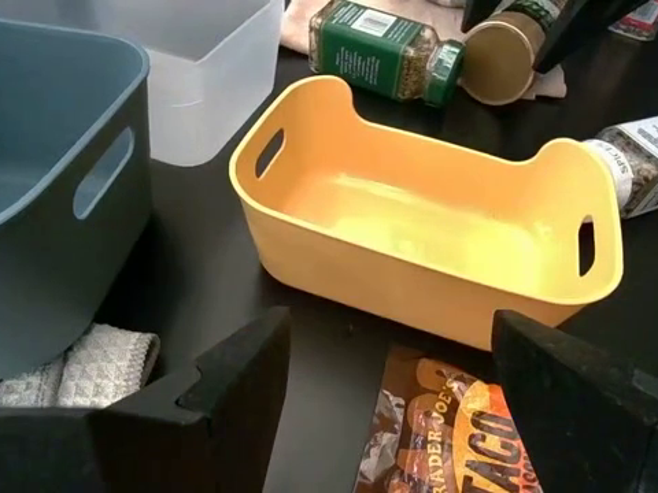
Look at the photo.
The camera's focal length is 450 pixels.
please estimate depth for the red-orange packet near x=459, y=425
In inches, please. about 6.7 inches
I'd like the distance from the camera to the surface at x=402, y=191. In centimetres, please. about 25.2 centimetres
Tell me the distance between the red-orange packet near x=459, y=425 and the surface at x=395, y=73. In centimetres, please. about 23.4 centimetres
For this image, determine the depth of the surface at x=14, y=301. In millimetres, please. about 134 millimetres
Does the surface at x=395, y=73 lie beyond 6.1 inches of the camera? yes
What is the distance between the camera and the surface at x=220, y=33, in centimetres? about 31.8 centimetres
